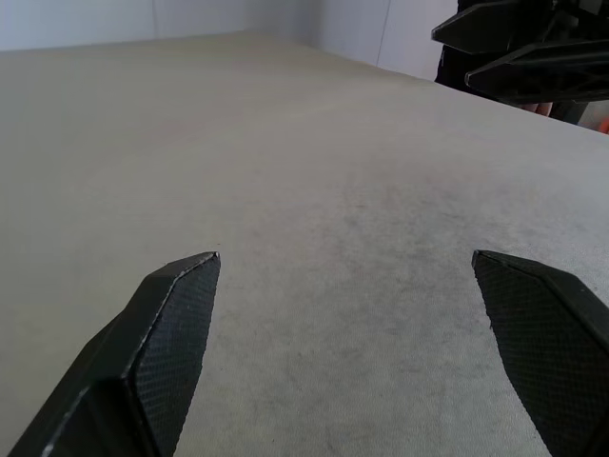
For this image, determine the depth of pixel (x=342, y=300). [centimeters]
=> 19.9 cm from the camera.
Tell me the distance between the camera and pixel (x=419, y=195). [centimeters]
=> I'd estimate 29.9 cm.
Find the distance between pixel (x=389, y=409) and the camera. [centimeters]
=> Roughly 15.1 cm.
